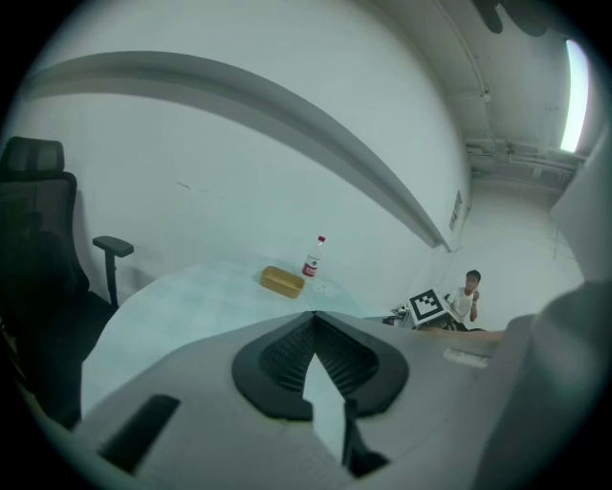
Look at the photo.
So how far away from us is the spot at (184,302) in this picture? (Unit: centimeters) Approximately 27.5 cm
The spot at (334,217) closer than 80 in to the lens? Yes
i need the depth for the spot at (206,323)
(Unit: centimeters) Approximately 26.0 cm
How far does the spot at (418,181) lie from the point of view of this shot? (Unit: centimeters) Approximately 87.4 cm
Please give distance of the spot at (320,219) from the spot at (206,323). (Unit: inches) Approximately 27.8 in
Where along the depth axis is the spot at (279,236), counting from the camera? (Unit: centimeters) Approximately 74.1 cm
